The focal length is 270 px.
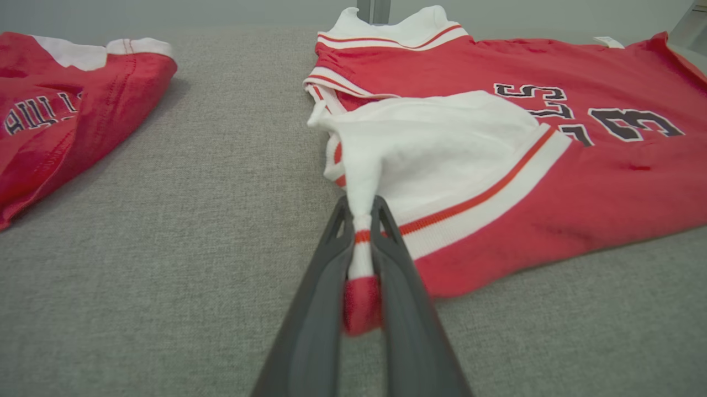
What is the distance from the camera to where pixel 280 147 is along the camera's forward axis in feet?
0.58

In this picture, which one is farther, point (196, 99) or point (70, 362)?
point (196, 99)

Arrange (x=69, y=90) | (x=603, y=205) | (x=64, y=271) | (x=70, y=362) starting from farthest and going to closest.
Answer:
(x=69, y=90) > (x=603, y=205) > (x=64, y=271) > (x=70, y=362)

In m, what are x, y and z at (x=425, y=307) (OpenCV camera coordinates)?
(0.016, 0.027, 0.061)

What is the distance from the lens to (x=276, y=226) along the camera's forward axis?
0.14 m

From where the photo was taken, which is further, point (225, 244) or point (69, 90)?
point (69, 90)

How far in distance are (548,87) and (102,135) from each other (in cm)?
34.0

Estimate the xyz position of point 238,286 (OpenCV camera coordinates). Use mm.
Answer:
(-53, 45, 123)

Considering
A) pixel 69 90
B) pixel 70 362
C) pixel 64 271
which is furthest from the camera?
pixel 69 90

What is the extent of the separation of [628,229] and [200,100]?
0.962ft

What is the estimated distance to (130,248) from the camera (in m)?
0.13

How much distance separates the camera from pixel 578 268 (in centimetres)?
13.5

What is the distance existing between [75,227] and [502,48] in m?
0.38

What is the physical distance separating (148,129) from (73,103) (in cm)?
7.4

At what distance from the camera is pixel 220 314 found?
11.7 centimetres

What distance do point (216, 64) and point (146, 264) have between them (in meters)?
0.20

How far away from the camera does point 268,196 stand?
15.2cm

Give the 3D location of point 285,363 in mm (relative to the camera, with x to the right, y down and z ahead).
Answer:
(-13, 34, 52)

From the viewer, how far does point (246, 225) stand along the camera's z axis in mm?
141

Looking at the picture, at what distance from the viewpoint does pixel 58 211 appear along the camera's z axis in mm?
142

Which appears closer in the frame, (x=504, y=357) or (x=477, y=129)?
(x=504, y=357)

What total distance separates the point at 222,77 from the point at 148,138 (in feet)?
0.28

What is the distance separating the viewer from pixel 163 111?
198 mm
